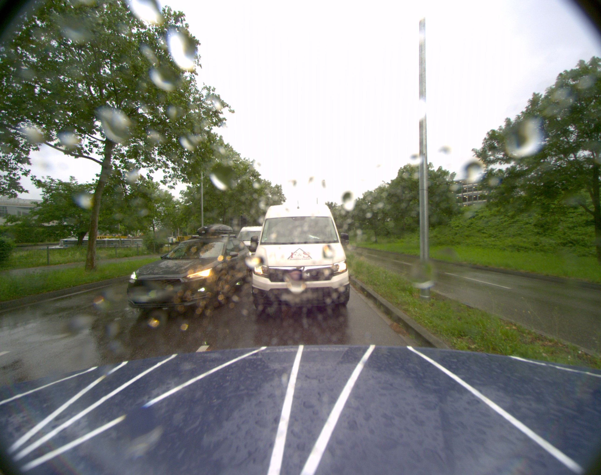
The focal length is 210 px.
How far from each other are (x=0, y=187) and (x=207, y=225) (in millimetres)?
39186

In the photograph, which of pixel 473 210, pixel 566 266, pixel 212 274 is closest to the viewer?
pixel 212 274

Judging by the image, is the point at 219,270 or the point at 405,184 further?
the point at 405,184

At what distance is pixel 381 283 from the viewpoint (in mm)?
5907

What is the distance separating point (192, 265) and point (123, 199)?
33.7 feet

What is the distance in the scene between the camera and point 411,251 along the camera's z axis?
64.4ft

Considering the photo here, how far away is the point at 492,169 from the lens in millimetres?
12118

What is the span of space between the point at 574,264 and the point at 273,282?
15265 mm

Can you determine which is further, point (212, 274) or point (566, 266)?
point (566, 266)

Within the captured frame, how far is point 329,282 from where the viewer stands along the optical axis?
12.6ft

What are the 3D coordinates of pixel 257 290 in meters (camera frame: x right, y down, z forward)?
(-0.80, 0.92, 3.86)

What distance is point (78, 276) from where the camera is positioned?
8791 mm

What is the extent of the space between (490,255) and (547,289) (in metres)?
7.63

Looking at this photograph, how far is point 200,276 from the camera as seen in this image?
4371mm

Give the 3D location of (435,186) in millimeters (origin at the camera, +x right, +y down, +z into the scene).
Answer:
(13704, -5480, 21548)

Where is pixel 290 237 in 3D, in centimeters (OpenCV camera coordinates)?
(-33, -6, 607)

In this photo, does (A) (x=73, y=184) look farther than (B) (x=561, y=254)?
Yes

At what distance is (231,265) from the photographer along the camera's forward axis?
5.83m

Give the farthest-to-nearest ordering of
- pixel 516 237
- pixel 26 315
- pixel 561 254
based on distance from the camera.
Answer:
pixel 516 237 > pixel 561 254 > pixel 26 315

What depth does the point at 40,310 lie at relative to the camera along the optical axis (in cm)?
611

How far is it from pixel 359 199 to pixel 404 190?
12337 mm

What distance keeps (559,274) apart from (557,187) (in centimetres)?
361

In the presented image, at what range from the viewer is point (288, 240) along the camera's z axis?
5.99 metres
